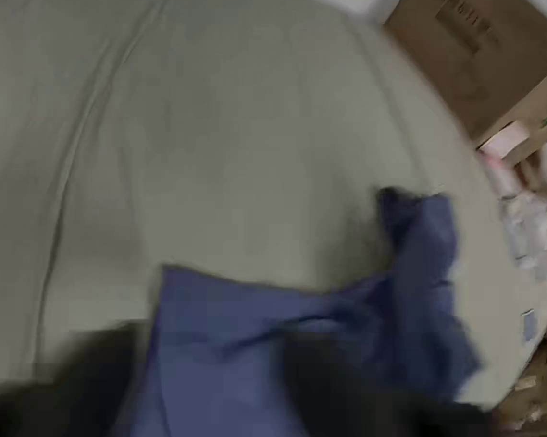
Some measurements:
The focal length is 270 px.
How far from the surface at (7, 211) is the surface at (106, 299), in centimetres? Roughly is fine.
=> 13 cm
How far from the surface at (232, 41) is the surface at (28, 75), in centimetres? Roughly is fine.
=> 31 cm
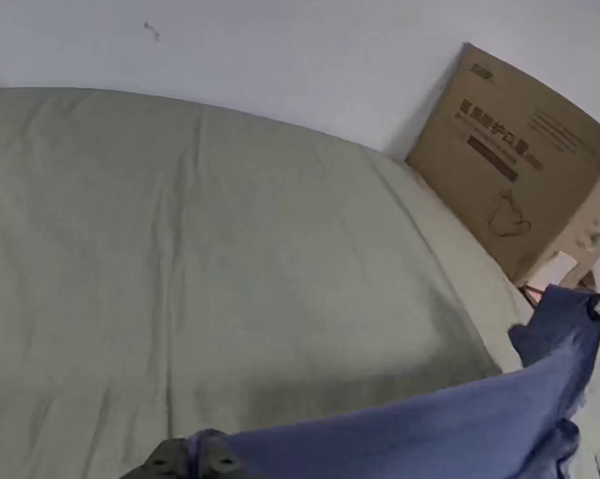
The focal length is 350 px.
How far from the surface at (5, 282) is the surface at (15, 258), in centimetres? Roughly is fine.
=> 3 cm
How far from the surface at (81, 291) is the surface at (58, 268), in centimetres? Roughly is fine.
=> 4 cm
